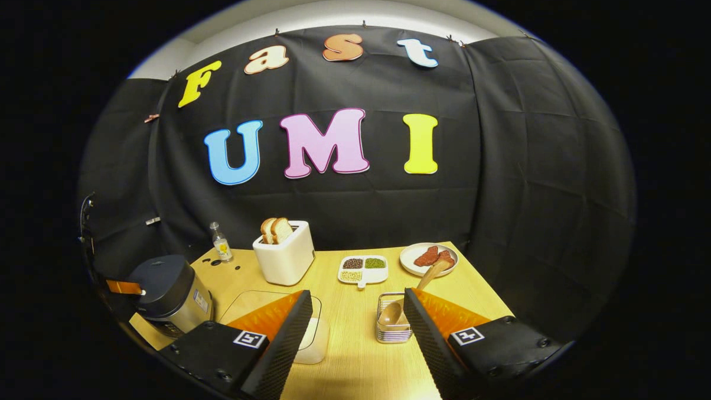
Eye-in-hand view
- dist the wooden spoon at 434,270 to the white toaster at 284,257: 396 millimetres
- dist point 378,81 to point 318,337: 1067 millimetres
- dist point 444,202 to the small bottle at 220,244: 1046 millimetres
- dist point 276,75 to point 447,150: 918 millimetres
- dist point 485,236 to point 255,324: 1111 millimetres
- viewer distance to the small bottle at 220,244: 596 millimetres
